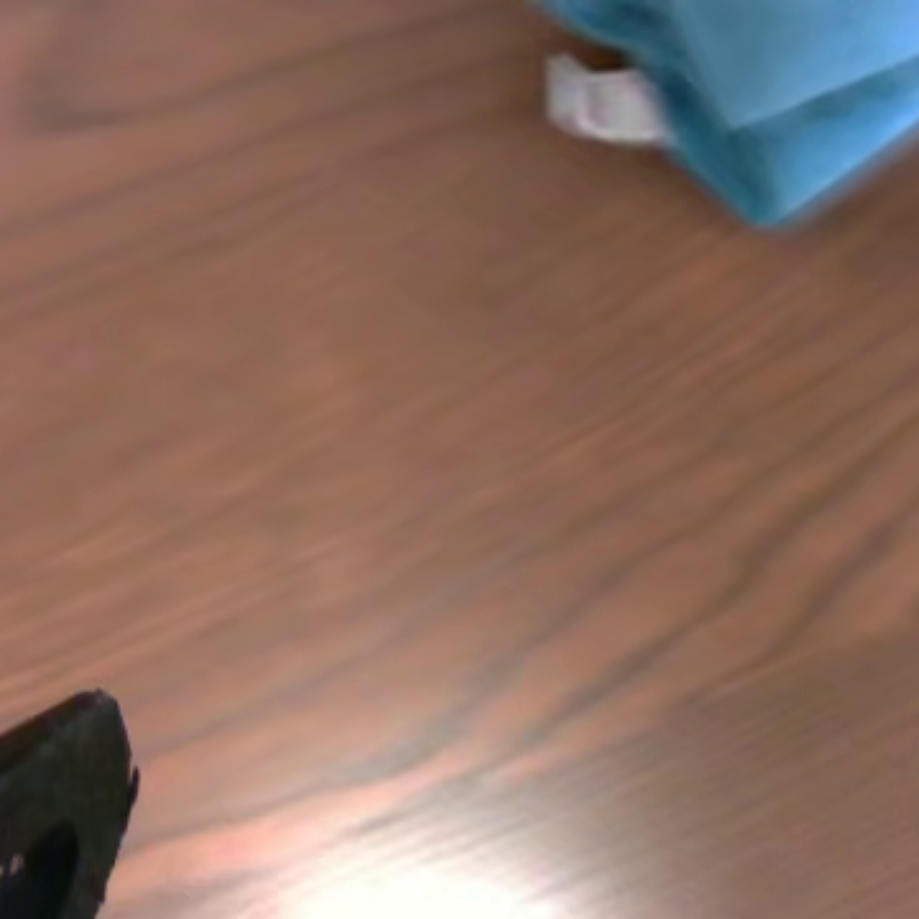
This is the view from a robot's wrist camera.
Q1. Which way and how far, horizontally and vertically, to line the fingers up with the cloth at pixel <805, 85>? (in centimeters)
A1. right by 7.7; up by 7.0

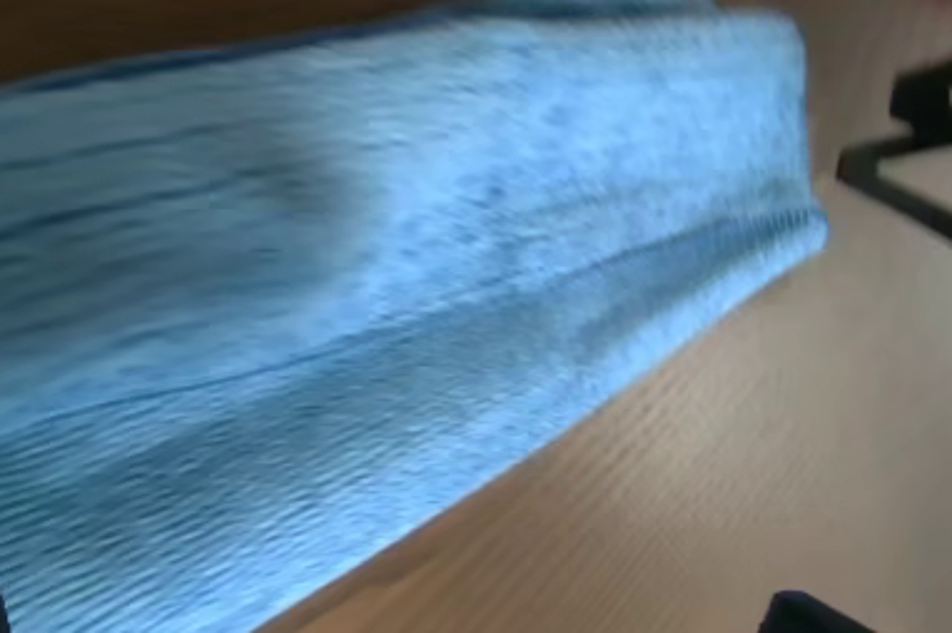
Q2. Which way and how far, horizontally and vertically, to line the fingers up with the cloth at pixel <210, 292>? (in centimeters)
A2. left by 2.8; up by 1.7

